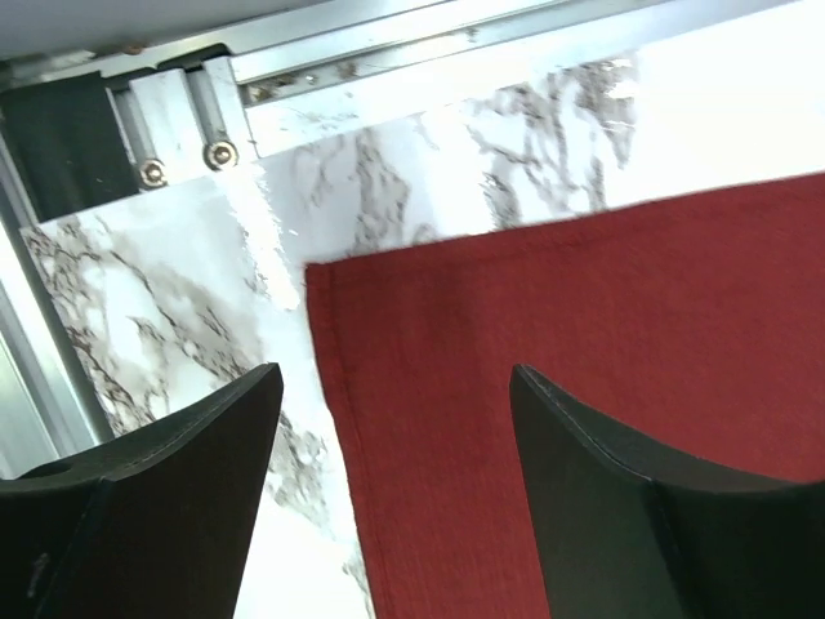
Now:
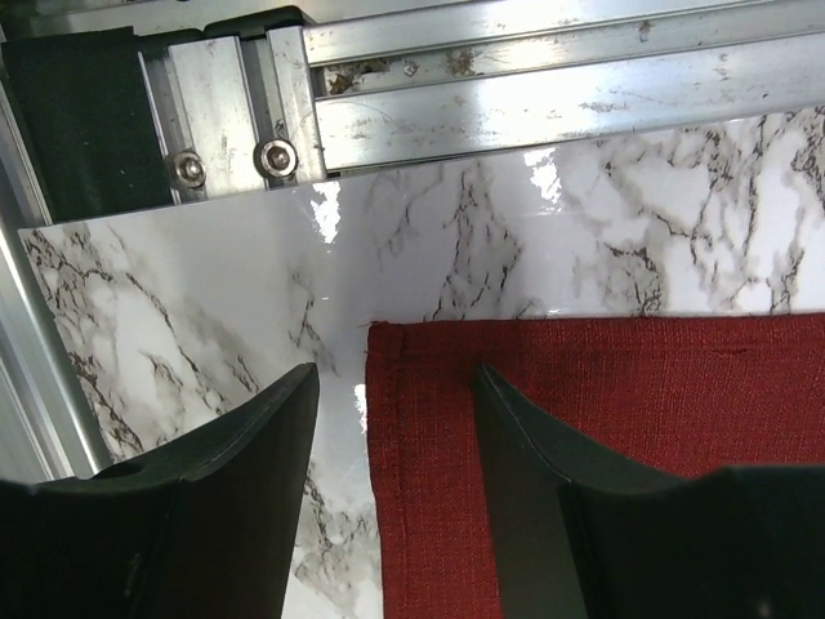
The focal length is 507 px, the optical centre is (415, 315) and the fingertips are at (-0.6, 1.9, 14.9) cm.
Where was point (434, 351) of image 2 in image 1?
[357, 278]
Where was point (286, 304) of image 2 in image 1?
[241, 258]
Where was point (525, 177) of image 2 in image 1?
[402, 135]
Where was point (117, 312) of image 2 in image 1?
[106, 286]
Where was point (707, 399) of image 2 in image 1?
[562, 284]
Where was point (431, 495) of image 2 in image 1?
[374, 404]
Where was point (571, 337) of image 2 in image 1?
[456, 250]
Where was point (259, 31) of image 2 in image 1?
[197, 63]
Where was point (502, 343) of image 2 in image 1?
[405, 265]
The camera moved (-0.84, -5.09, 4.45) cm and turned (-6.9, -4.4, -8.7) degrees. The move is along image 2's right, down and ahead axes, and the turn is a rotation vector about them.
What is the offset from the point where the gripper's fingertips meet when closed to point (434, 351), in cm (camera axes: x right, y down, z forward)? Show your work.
In image 1: (357, 278)
Lens distortion: small
Without the rotation = (357, 278) rotated by (6.9, 4.4, 8.7) degrees = (406, 211)
Parallax in y = 211 − 351 = -140 px
Pixels from centre = 211 − 315 = -104 px
Depth = (focal length × move down − pixels from centre × move ahead) ÷ parallax = (507 × (-5.09) − (-104) × 4.45) ÷ (-140) = (-2580.63 − (-462.8)) ÷ (-140) = -2117.83 ÷ (-140) = 15.1 cm
Right of the camera = (x − centre x) × depth ÷ focal length = (434 − 415) × 15.1 ÷ 507 = 0.6 cm
Down from the camera = (y − centre y) × depth ÷ focal length = (351 − 315) × 15.1 ÷ 507 = 1.1 cm
Offset = (right, down, depth) − fingertips = (0.6, 1.1, 15.1) − (-0.6, 1.9, 14.9) = (1.2, -0.8, 0.2) cm
If I closed now, would that point be between the fingertips? maybe
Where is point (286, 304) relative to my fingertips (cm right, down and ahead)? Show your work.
In image 1: (241, 258)
Lens distortion: small
Without the rotation = (241, 258) rotated by (6.9, 4.4, 8.7) degrees = (295, 174)
Parallax in y = 174 − 304 = -130 px
Pixels from centre = 174 − 315 = -141 px
Depth = (focal length × move down − pixels from centre × move ahead) ÷ parallax = (507 × (-5.09) − (-141) × 4.45) ÷ (-130) = (-2580.63 − (-627.45)) ÷ (-130) = -1953.18 ÷ (-130) = 15.0 cm
Right of the camera = (x − centre x) × depth ÷ focal length = (286 − 415) × 15.0 ÷ 507 = -3.8 cm
Down from the camera = (y − centre y) × depth ÷ focal length = (304 − 315) × 15.0 ÷ 507 = -0.3 cm
Offset = (right, down, depth) − fingertips = (-3.8, -0.3, 15.0) − (-0.6, 1.9, 14.9) = (-3.2, -2.2, 0.1) cm
If I closed now, would that point be between the fingertips? no
